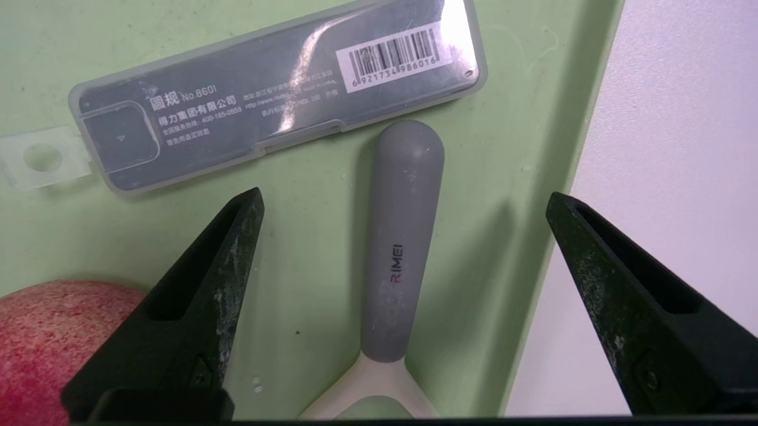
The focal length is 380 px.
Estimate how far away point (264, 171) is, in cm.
13.6
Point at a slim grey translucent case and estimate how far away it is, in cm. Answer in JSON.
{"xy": [279, 95], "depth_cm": 11.7}
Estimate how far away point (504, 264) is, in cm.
15.0
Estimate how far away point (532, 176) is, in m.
0.14
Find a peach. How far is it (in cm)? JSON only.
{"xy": [54, 343], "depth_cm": 9.4}
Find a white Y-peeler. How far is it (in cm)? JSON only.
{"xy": [400, 248], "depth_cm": 12.4}
